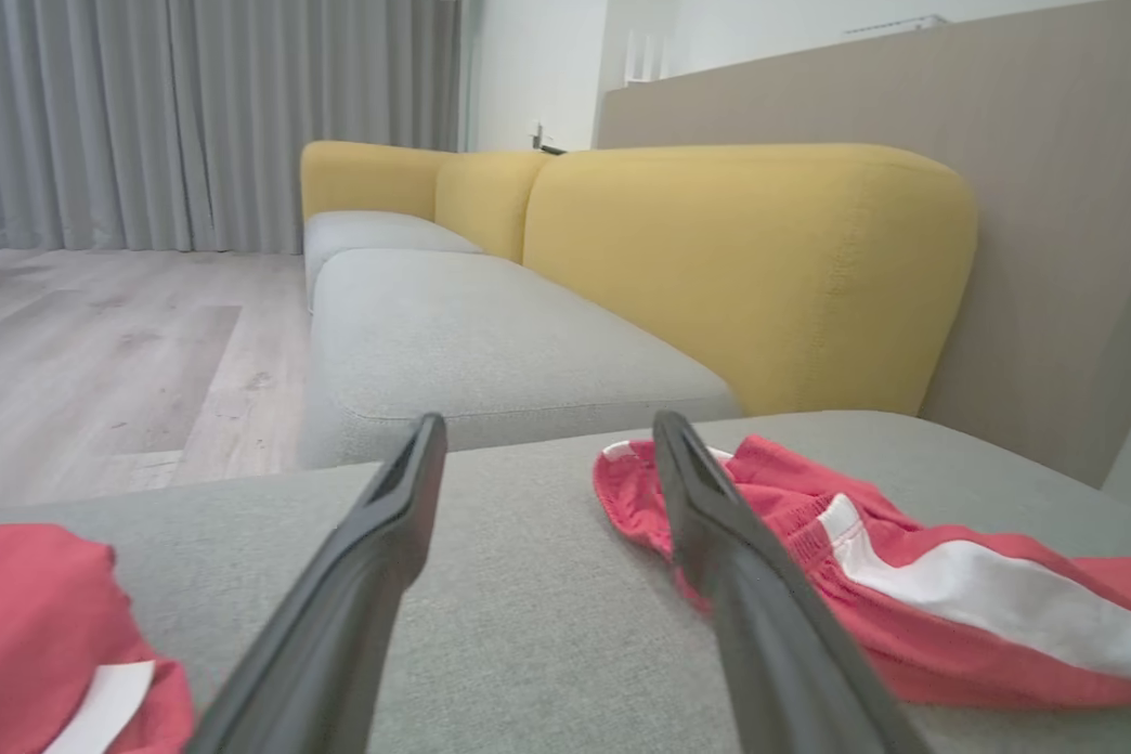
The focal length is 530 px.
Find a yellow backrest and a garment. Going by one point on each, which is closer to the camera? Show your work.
Yellow backrest: pixel (778, 254), depth ≈ 75.5 cm
Garment: pixel (995, 625), depth ≈ 20.5 cm
Compare the depths: 20.5 < 75.5
Answer: garment
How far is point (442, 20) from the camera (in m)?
3.097
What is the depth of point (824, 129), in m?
1.027
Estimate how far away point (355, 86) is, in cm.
304.6
